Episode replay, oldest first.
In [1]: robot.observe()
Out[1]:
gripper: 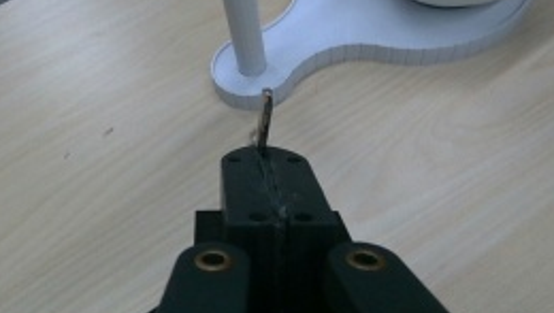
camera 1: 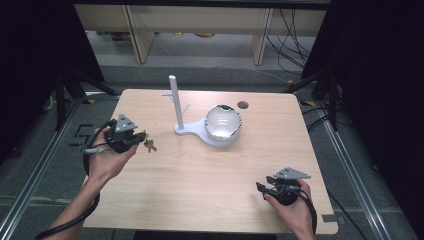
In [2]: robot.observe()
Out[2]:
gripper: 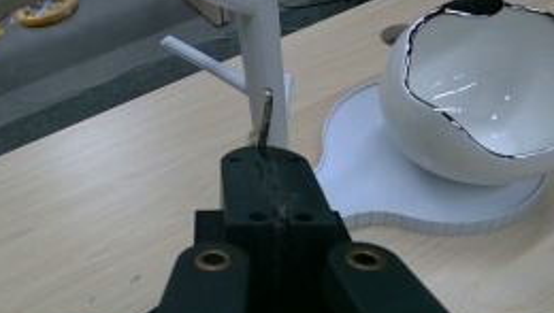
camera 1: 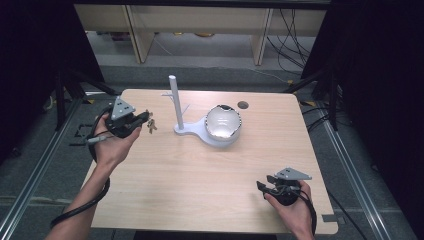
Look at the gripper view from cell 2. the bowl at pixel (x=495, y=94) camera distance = 38 cm
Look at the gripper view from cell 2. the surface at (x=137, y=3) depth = 196 cm
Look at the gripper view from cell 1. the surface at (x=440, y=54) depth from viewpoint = 32 cm
